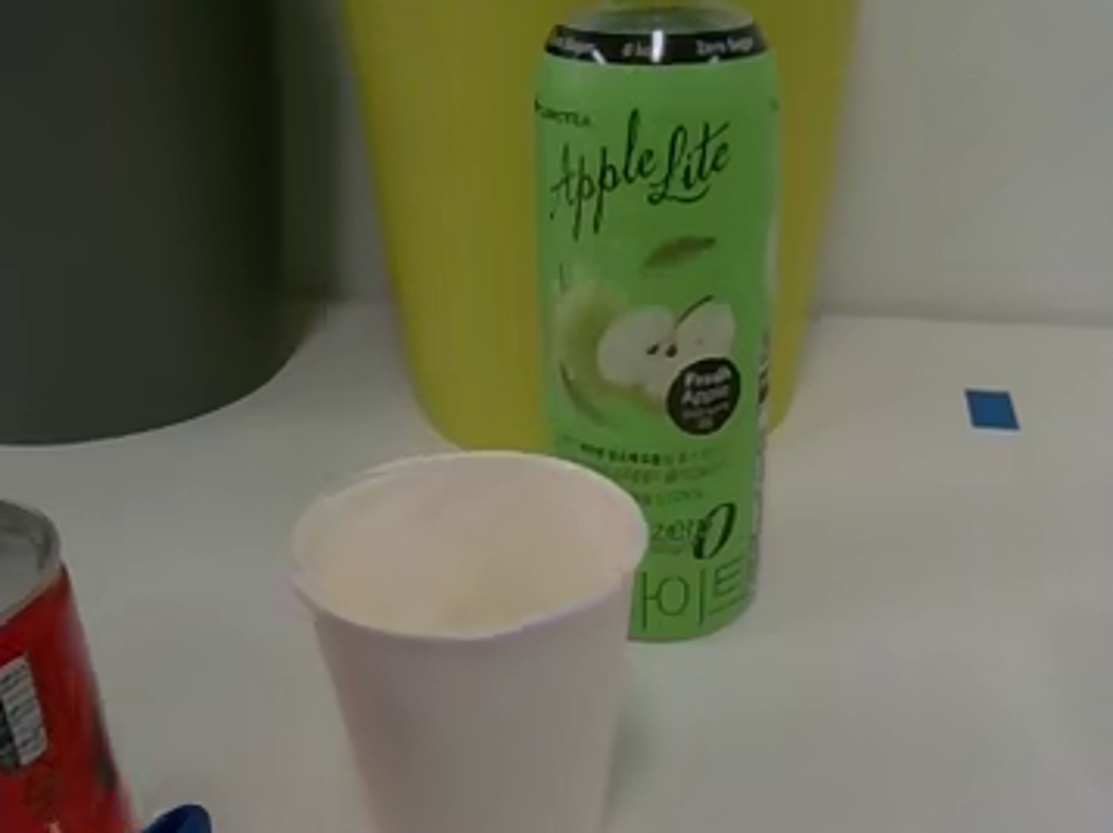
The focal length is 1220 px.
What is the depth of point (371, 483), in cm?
26.4
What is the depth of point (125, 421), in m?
0.465
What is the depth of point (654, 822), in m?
0.290
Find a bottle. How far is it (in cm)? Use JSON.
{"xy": [657, 132], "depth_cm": 28.0}
